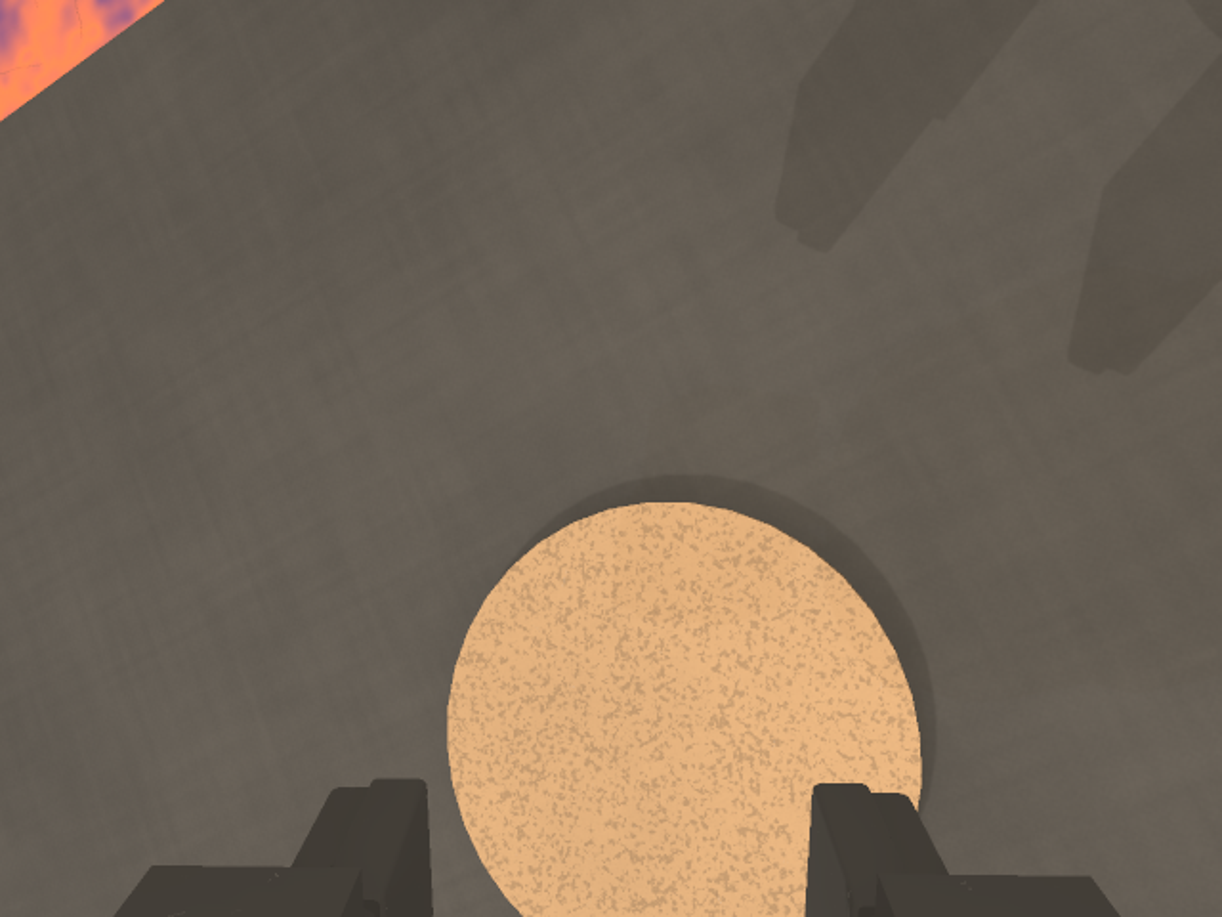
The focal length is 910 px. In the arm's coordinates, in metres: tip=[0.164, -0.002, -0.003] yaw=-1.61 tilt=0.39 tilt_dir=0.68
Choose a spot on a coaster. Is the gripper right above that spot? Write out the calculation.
Coaster: at (669, 715)
Going straight down, the gripper lands at: (700, 742)
Error right in the picture ≈ -0.006 m
Error up in the picture ≈ 0.005 m
Picture right, in the arm's axes = (cos(yaw), sin(yaw)) = (cos(-1.61), sin(-1.61)) = (-0.039, -0.999)
Picture up, in the arm's axes = (-sin(yaw), cos(yaw)) = (0.999, -0.039)
Move = error right × picture right + error up × picture up = -0.006 × (-0.039, -0.999) + 0.005 × (0.999, -0.039) = (0.005, 0.006) m
Goal = tip + move = (0.164, -0.002) + (0.005, 0.006) = (0.169, 0.004) m
Length of the move = √(0.005² + 0.006²) = 0.008 m
Lined up (within 0.02 m)? 0.008 < 0.02, so yes
